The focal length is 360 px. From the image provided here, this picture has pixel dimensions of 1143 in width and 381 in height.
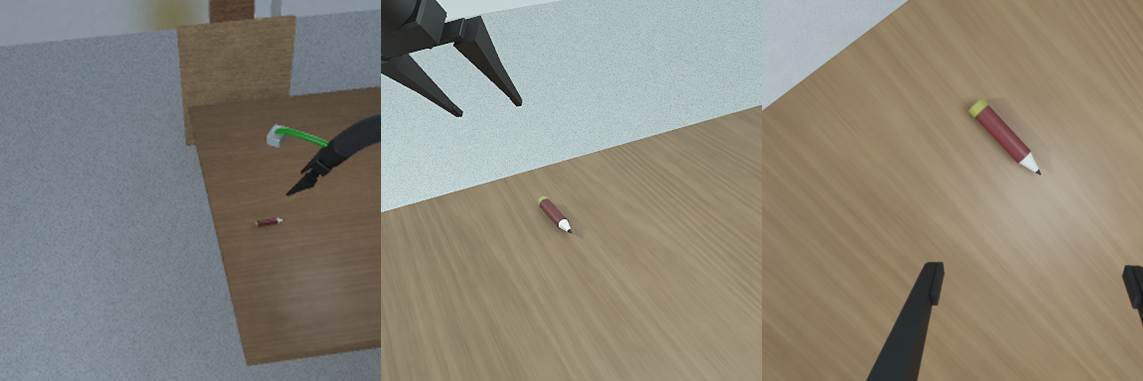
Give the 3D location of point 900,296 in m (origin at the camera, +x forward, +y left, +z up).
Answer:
(0.330, 0.045, -0.095)

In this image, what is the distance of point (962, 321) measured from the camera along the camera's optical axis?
1.098 feet

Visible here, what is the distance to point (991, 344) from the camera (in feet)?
1.11

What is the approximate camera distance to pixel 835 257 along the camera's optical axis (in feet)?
1.07

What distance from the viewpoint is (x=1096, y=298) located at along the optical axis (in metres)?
0.35

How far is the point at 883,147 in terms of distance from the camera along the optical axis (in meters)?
0.33

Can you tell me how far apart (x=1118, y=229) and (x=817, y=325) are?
0.29m

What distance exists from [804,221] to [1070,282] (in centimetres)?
24.9

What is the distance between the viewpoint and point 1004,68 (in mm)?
335

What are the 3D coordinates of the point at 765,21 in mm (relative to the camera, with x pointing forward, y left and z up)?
(1086, 512, 472)

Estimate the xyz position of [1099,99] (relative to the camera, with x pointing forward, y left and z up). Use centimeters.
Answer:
(34.3, -14.8, 9.2)

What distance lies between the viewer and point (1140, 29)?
34.6 cm

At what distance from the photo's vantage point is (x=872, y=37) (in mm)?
325

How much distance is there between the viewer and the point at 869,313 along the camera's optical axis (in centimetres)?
32.8
